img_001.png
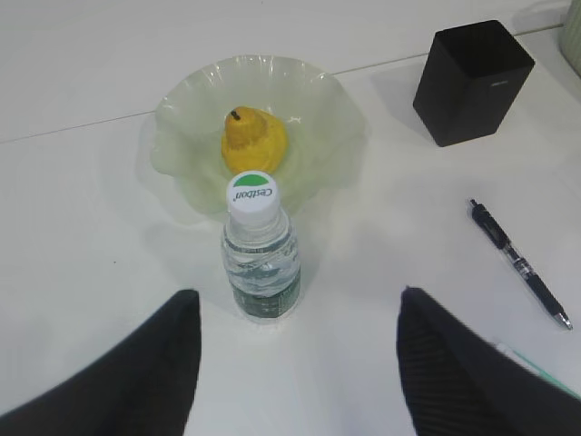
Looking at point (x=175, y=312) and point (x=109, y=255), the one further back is point (x=109, y=255).
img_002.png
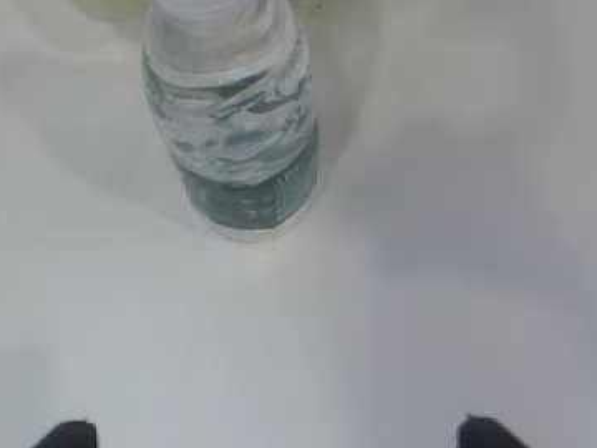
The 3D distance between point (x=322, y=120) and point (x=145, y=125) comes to 3 inches.
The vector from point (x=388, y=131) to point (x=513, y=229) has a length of 3 inches.
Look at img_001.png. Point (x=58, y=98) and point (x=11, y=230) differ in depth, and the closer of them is point (x=11, y=230).
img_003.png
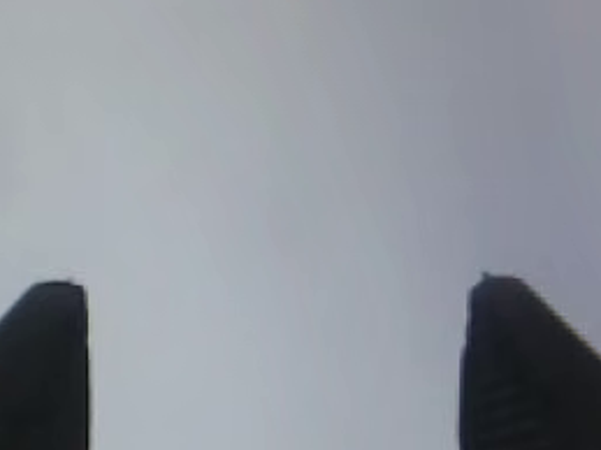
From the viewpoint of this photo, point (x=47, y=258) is 13 inches away.
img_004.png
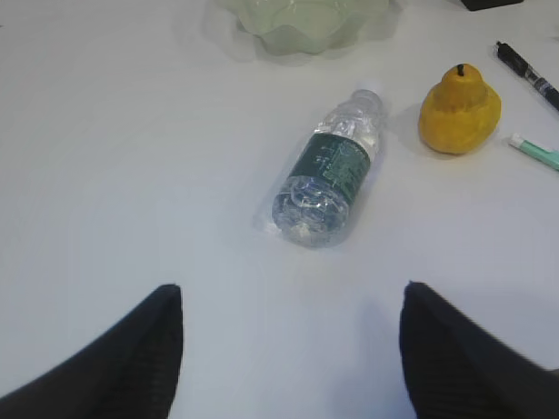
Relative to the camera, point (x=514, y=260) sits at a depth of 14 inches.
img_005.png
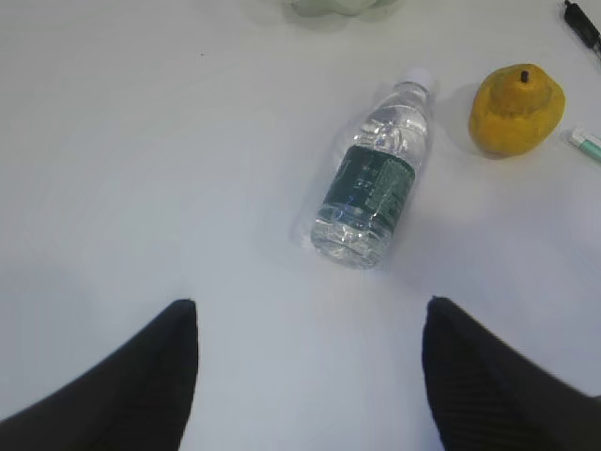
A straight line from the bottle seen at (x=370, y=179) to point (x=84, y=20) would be 15 inches long.
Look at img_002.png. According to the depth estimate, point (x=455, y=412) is 13 inches from the camera.
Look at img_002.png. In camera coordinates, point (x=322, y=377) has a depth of 14 inches.
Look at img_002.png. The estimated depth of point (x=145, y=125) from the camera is 15 inches.
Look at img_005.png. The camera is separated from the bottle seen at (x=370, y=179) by 14 inches.
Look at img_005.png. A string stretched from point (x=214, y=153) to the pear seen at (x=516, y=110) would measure 10 inches.
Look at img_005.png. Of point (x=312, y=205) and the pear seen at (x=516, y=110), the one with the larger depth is point (x=312, y=205).
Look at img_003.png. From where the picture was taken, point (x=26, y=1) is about 12 inches away.
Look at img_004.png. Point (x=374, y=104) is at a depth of 17 inches.
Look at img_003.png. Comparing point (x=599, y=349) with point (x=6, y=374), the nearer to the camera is point (x=6, y=374).
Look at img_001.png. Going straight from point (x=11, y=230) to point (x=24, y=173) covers 3 inches.
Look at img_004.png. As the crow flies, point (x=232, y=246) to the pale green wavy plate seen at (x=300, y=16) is 14 inches.
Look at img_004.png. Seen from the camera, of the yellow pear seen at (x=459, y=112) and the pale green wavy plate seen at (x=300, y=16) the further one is the pale green wavy plate.
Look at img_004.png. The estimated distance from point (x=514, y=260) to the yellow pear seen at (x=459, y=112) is 5 inches.
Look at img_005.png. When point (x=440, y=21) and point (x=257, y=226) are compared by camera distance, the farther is point (x=440, y=21).
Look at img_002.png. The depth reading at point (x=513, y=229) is 14 inches.
